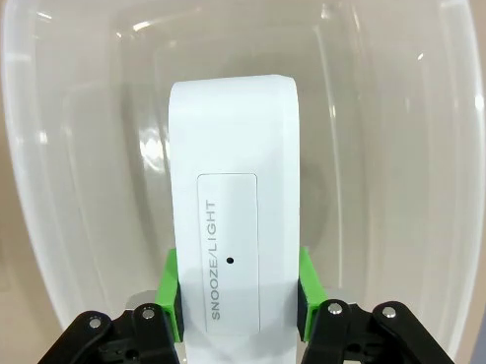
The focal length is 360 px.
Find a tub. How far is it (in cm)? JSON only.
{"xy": [18, 72], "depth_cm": 13.4}
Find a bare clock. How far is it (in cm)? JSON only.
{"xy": [232, 171], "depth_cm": 11.6}
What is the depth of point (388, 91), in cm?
22.2
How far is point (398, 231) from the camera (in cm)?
24.1
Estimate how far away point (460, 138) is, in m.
0.156
